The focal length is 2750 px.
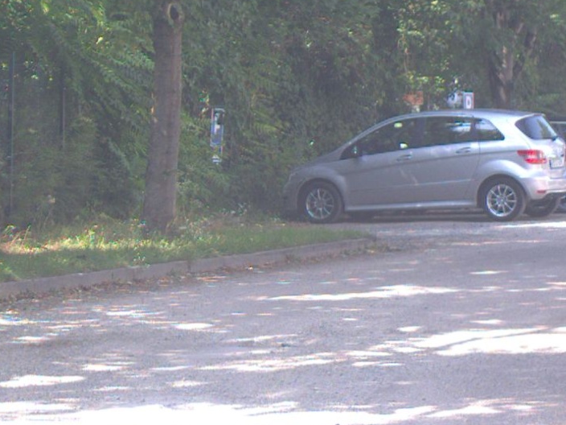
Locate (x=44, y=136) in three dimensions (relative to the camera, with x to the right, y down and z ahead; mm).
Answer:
(-2660, -845, 30633)

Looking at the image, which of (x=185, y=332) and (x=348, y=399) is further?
(x=185, y=332)

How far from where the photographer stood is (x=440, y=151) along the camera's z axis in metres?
39.6

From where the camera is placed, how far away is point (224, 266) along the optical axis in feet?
80.2

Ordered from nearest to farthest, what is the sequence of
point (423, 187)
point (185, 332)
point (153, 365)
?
1. point (153, 365)
2. point (185, 332)
3. point (423, 187)

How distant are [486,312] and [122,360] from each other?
382cm

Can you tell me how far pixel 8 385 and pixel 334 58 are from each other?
30219mm

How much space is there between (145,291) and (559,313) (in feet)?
13.5

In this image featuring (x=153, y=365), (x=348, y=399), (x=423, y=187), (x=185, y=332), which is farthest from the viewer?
(x=423, y=187)

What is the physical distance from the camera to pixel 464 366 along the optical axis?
1565 centimetres

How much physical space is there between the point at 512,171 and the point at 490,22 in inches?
237

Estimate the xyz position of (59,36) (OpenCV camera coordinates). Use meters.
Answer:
(-2.65, -2.07, 32.62)

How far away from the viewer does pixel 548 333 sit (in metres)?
17.7

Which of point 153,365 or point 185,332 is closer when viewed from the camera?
point 153,365

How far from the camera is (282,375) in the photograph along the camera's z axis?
15.3 metres

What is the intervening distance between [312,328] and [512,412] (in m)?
4.89

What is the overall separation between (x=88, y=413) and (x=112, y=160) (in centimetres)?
2056

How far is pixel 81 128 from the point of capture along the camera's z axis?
109 feet

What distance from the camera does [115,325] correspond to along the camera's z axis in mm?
18463

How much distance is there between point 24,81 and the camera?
3442 centimetres

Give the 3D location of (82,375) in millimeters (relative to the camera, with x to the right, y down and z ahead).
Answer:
(-1118, 903, 15381)

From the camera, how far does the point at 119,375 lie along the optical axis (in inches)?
606
